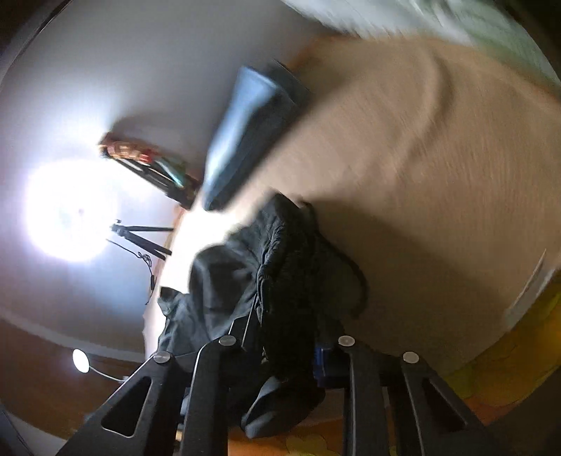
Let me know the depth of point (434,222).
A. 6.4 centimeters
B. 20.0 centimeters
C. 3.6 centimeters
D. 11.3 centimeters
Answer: D
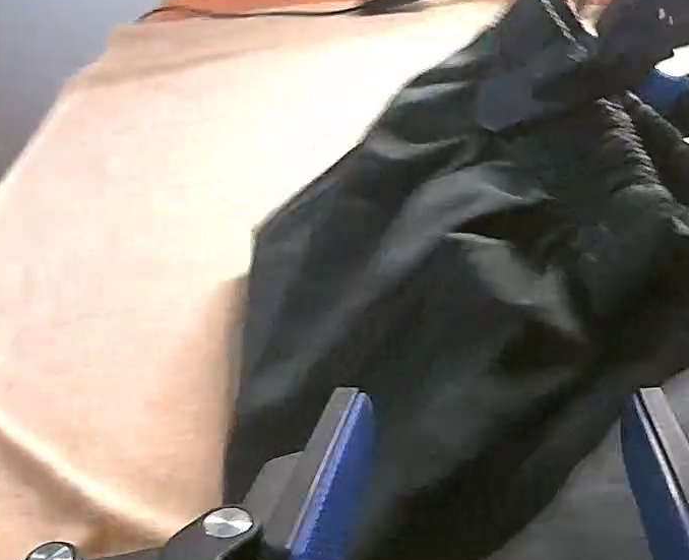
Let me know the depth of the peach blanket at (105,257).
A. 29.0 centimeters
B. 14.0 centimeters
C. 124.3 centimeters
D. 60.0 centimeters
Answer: A
